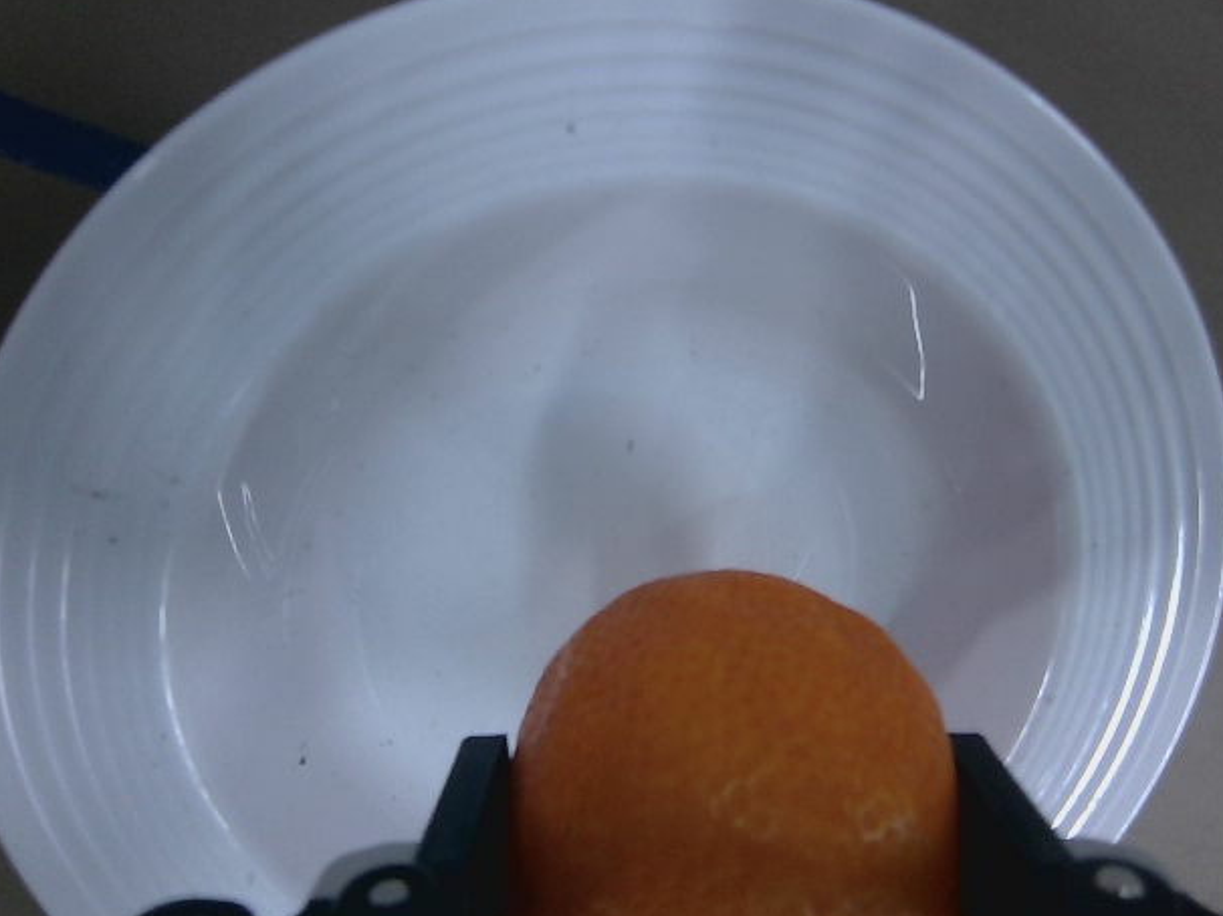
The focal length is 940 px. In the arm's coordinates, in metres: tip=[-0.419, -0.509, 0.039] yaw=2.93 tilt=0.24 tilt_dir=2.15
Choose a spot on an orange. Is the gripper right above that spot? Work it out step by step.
Orange: pixel (733, 757)
Where the gripper would land: (700, 739)
Error right in the picture: about -0.006 m, after correcting for the viewing angle (in raw pixels, the point is right of the landing spot)
Error up in the picture: about 0.027 m
Picture right, in the arm's axes = (cos(yaw), sin(yaw)) = (cos(2.93), sin(2.93)) = (-0.978, 0.210)
Picture up, in the arm's axes = (-sin(yaw), cos(yaw)) = (-0.210, -0.978)
Move = error right * picture right + error up * picture up = -0.006 * (-0.978, 0.210) + 0.027 * (-0.210, -0.978) = (0.000, -0.028) m
Target = tip + move = (-0.419, -0.509) + (0.000, -0.028) = (-0.419, -0.537) m
Length of the move = sqrt(0.000^2 + (-0.028)^2) = 0.028 m
Lined up (within 0.02 m)? 0.028 >= 0.02, so no
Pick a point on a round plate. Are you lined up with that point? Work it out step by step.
Round plate: pixel (568, 287)
Where the gripper would land: (700, 739)
Error right in the picture: about -0.020 m
Error up in the picture: about 0.082 m
Picture right, in the arm's axes = (cos(yaw), sin(yaw)) = (cos(2.93), sin(2.93)) = (-0.978, 0.210)
Picture up, in the arm's axes = (-sin(yaw), cos(yaw)) = (-0.210, -0.978)
Move = error right * picture right + error up * picture up = -0.020 * (-0.978, 0.210) + 0.082 * (-0.210, -0.978) = (0.002, -0.084) m
Target = tip + move = (-0.419, -0.509) + (0.002, -0.084) = (-0.417, -0.593) m
Length of the move = sqrt(0.002^2 + (-0.084)^2) = 0.084 m
Lined up (within 0.02 m)? 0.084 >= 0.02, so no
